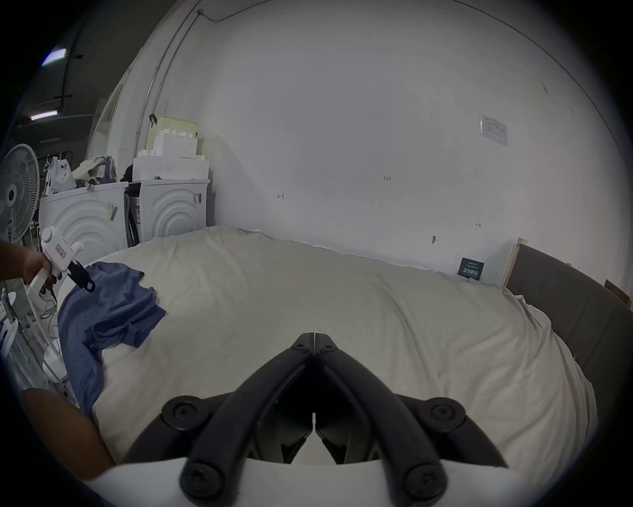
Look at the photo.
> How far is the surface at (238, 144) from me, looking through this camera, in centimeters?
117.1 cm
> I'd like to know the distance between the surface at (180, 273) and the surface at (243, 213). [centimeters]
85.4 cm
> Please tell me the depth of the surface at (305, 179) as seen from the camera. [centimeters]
109.0 cm
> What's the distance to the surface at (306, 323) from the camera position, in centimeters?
42.7 cm
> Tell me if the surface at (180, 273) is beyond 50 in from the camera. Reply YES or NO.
NO
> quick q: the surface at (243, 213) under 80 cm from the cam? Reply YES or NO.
NO
